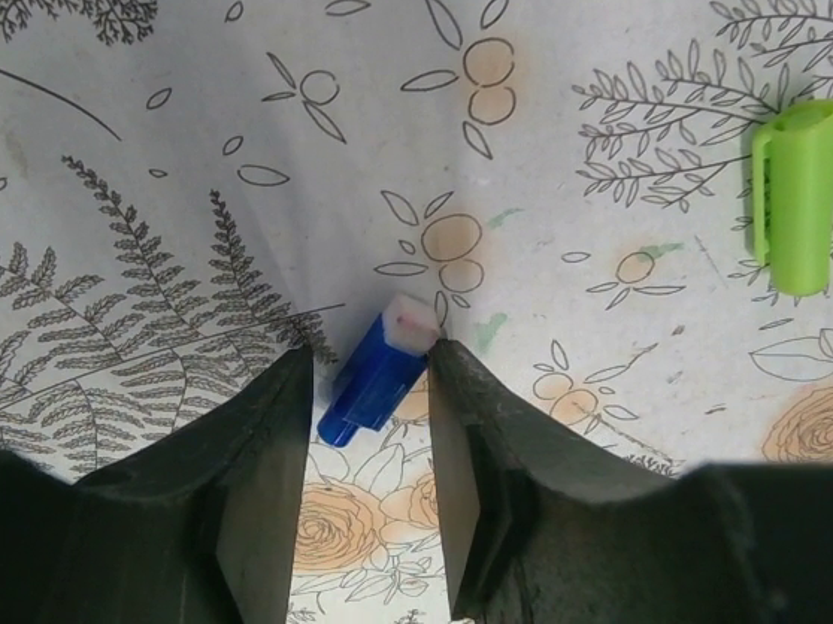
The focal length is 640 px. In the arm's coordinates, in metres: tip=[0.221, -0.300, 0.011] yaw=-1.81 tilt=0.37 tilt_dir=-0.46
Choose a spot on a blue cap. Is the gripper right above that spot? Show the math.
Blue cap: at (376, 373)
Spot straight below the gripper: (369, 353)
Gap right in the image ≈ 0.001 m
Gap up in the image ≈ -0.002 m
Image right, in the arm's axes = (cos(yaw), sin(yaw)) = (cos(-1.81), sin(-1.81)) = (-0.237, -0.972)
Image up, in the arm's axes = (-sin(yaw), cos(yaw)) = (0.972, -0.237)
Move = gap right × image right + gap up × image up = 0.001 × (-0.237, -0.972) + (-0.002) × (0.972, -0.237) = (-0.002, 0.000) m
New position = tip + move = (0.221, -0.300) + (-0.002, 0.000) = (0.219, -0.300) m
Distance to move = √((-0.002)² + 0.000²) = 0.002 m
Lined up (within 0.02 m)? 0.002 < 0.02, so yes
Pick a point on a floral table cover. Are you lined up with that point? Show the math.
Floral table cover: at (88, 72)
Spot straight below the gripper: (369, 353)
Gap right in the image ≈ -0.051 m
Gap up in the image ≈ 0.065 m
Image right, in the arm's axes = (cos(yaw), sin(yaw)) = (cos(-1.81), sin(-1.81)) = (-0.237, -0.972)
Image up, in the arm's axes = (-sin(yaw), cos(yaw)) = (0.972, -0.237)
Move = gap right × image right + gap up × image up = -0.051 × (-0.237, -0.972) + 0.065 × (0.972, -0.237) = (0.075, 0.034) m
New position = tip + move = (0.221, -0.300) + (0.075, 0.034) = (0.296, -0.266) m
Distance to move = √(0.075² + 0.034²) = 0.082 m
Lined up (within 0.02 m)? 0.082 ≥ 0.02, so no
